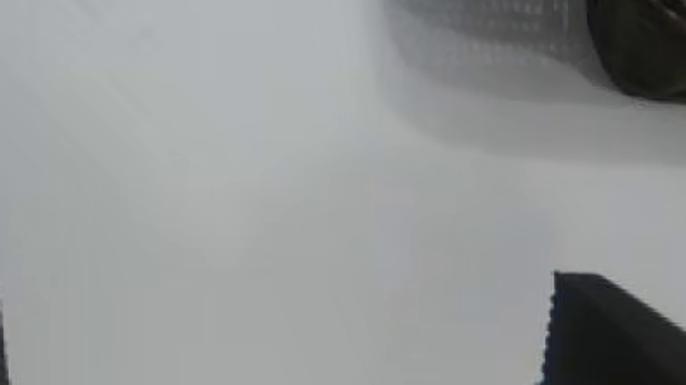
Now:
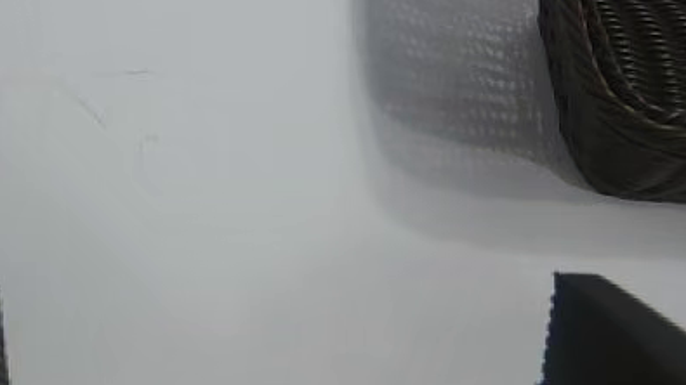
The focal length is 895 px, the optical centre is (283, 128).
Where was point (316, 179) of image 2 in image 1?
[323, 76]
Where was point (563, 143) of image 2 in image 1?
[590, 37]
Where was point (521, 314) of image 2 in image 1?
[536, 226]
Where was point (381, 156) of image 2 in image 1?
[392, 51]
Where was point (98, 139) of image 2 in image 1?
[87, 29]
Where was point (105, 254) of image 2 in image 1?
[96, 156]
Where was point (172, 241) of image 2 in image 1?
[168, 143]
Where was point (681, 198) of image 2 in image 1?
out of view
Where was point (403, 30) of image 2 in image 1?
out of view
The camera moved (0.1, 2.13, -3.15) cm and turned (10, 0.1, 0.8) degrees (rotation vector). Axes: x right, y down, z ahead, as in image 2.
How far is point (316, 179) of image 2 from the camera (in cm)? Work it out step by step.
Same point in image 1: (323, 76)
Lens distortion: small
With the camera's turn undone = (323, 76) rotated by (-10, -0.1, -0.8) degrees = (322, 232)
Parallax in y = 232 - 179 = 53 px
Pixels from centre = 232 - 128 = 104 px
Depth = (focal length × move down - pixels from centre × move ahead) / parallax = (895 × 2.13 - 104 × (-3.15)) / 53 = (1906.35 - (-327.6)) / 53 = 2233.95 / 53 = 42.1 cm
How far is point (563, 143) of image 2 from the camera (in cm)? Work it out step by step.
Same point in image 1: (590, 37)
Lens distortion: small
With the camera's turn undone = (590, 37) rotated by (-10, -0.1, -0.8) degrees = (587, 189)
Parallax in y = 189 - 143 = 46 px
Pixels from centre = 189 - 128 = 61 px
Depth = (focal length × move down - pixels from centre × move ahead) / parallax = (895 × 2.13 - 61 × (-3.15)) / 46 = (1906.35 - (-192.15)) / 46 = 2098.5 / 46 = 45.6 cm
